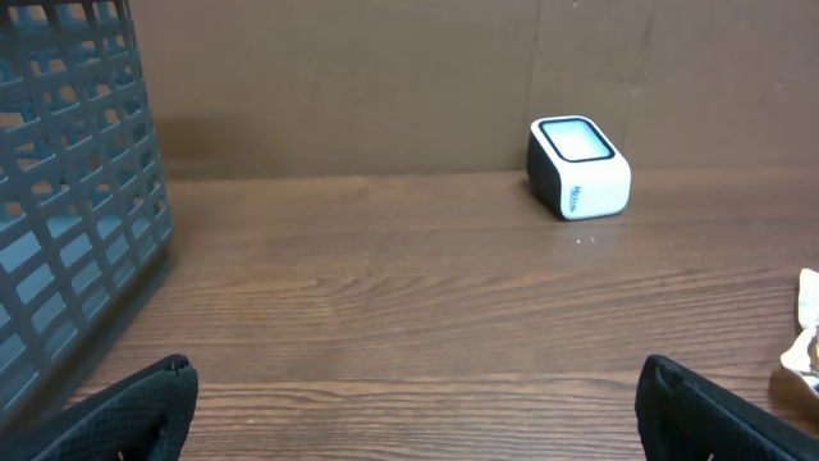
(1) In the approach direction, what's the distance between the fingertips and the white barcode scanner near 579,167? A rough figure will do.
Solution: 39cm
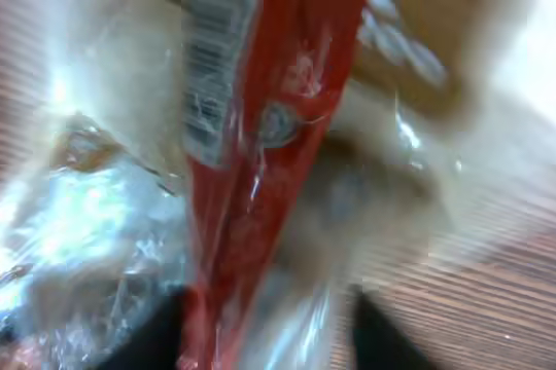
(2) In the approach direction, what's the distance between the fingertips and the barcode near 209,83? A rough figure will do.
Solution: 4cm
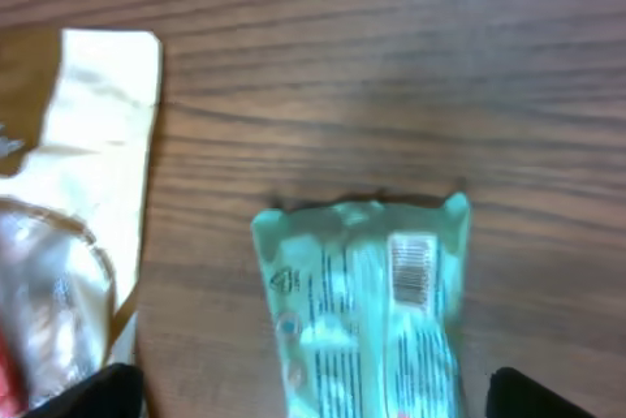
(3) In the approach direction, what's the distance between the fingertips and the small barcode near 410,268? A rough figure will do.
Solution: 6cm
